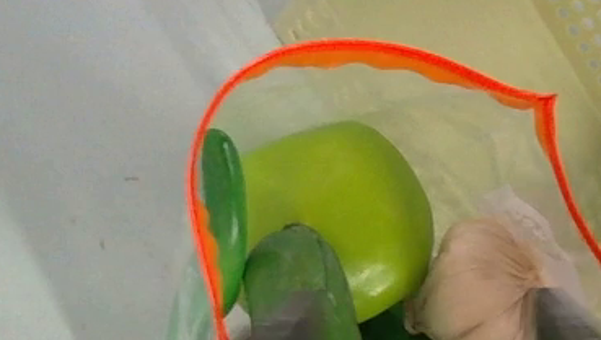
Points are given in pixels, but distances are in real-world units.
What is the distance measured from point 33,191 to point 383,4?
241 mm

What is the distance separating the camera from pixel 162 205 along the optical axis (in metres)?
0.401

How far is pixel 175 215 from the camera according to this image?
1.319 feet

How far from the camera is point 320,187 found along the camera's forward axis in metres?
0.240

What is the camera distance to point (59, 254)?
0.379 m

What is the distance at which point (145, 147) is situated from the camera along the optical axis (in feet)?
1.325

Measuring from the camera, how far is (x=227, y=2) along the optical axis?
435 mm

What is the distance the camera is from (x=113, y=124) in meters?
0.400

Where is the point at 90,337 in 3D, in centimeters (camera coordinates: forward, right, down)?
(37.7, -10.5, 8.6)

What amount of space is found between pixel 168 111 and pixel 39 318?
12.6 centimetres

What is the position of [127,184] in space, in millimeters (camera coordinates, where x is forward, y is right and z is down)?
(396, -89, 9)

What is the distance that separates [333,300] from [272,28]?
27.0 centimetres

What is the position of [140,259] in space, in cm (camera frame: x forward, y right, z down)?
(39.2, -8.2, 4.8)

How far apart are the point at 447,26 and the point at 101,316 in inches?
11.36

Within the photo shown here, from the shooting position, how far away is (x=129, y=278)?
38.8cm

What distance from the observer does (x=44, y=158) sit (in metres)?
0.385
